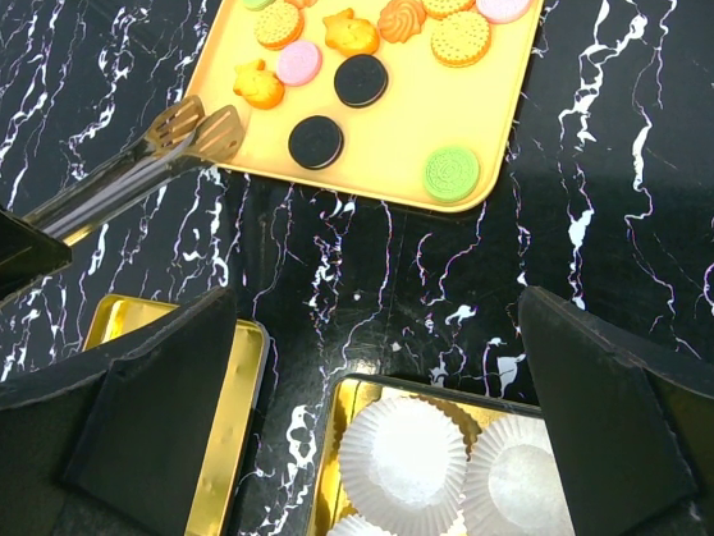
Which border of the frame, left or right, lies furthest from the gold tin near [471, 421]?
left

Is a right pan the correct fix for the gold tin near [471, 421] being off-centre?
yes

